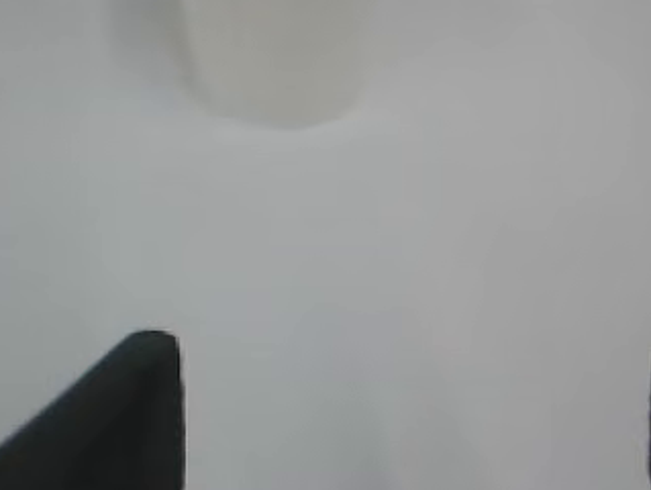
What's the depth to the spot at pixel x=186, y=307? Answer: 25.0 cm
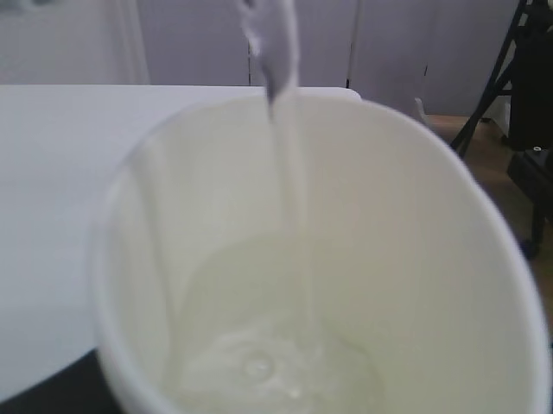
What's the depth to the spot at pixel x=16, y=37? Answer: 83.3 cm
